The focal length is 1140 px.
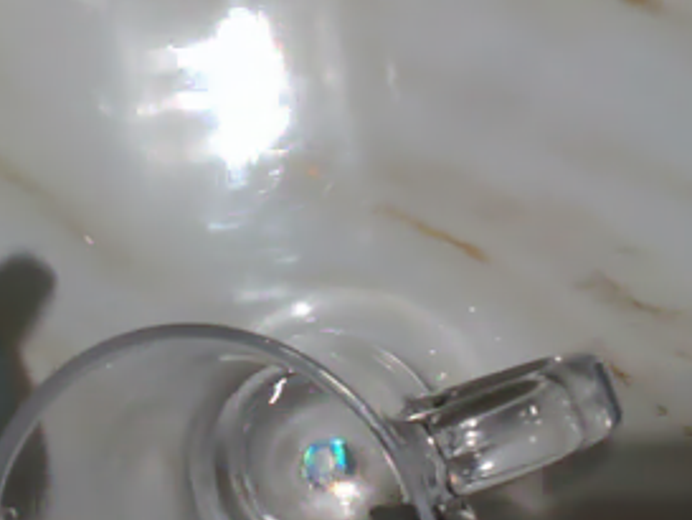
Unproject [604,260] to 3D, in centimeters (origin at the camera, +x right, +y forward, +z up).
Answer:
(8.0, 36.7, 0.0)

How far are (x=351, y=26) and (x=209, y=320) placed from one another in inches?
4.14

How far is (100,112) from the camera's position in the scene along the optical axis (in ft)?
1.216

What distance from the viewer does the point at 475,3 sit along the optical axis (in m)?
0.368

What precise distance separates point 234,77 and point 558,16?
10.3 cm

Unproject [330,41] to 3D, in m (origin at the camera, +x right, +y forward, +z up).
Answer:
(-0.005, 0.369, 0.070)

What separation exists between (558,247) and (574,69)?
2.19 inches

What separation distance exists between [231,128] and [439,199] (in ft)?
0.231

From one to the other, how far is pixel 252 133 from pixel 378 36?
0.166 ft

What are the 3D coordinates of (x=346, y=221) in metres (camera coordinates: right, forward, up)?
(0.000, 0.369, 0.012)

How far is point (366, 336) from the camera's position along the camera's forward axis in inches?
14.56

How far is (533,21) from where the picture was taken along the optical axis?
367 millimetres

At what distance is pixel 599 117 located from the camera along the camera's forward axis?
0.367 metres

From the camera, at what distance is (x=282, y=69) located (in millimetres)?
369

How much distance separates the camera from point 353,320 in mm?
370

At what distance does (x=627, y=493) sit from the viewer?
0.368 meters

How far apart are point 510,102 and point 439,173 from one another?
0.102ft

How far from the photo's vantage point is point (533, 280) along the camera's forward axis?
1.208 ft
